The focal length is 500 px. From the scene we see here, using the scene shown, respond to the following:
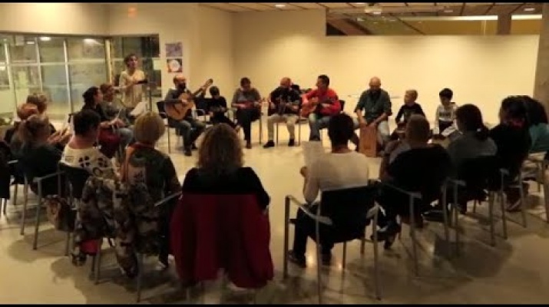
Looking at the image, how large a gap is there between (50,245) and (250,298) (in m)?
1.76

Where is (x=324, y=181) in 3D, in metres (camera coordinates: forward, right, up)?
(3.01, 0.30, -0.17)

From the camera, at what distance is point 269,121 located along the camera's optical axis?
7.77 m

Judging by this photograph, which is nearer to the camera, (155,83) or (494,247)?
(494,247)

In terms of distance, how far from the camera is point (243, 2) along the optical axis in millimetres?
9547

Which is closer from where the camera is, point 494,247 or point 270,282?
point 270,282

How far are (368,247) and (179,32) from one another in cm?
730

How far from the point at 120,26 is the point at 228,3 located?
88.9 inches

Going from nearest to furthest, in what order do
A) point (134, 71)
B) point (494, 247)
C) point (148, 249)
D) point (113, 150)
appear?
point (148, 249) < point (494, 247) < point (113, 150) < point (134, 71)

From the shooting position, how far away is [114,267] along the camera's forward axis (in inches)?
134

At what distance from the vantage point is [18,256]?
358 centimetres

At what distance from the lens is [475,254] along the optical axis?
3.60 meters

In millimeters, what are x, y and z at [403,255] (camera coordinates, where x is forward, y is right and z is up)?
(3568, 918, -730)

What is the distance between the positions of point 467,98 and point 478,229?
289 inches

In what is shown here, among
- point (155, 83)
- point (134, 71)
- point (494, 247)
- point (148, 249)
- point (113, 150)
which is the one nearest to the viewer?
point (148, 249)

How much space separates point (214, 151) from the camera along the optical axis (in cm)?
265

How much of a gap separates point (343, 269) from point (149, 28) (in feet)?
26.2

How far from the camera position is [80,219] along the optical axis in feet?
10.1

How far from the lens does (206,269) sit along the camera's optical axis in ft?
8.47

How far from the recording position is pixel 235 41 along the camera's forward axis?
39.0 ft

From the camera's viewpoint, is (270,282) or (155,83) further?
(155,83)

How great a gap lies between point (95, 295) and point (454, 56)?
31.2ft

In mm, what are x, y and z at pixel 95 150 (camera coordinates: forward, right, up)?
(3525, -1258, 19)
